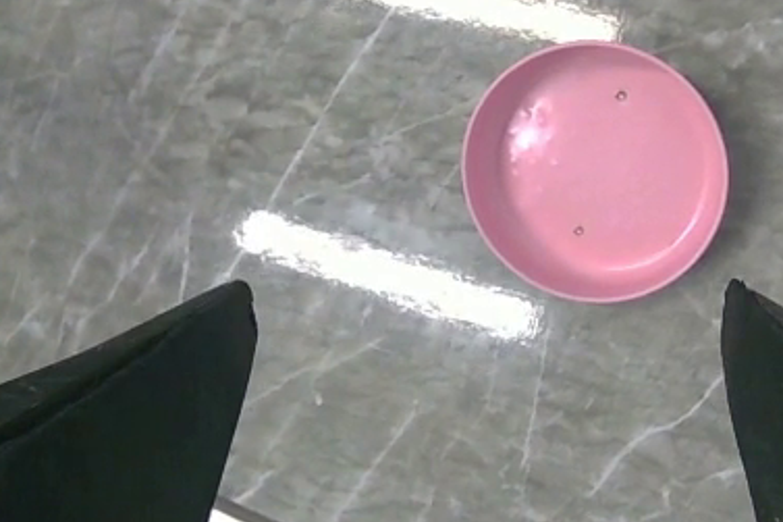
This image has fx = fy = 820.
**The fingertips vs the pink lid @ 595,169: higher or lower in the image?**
lower

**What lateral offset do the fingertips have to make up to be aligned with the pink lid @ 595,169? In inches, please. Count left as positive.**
-1.6

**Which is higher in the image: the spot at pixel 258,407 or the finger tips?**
the finger tips

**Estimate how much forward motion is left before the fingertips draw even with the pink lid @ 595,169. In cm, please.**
16.2

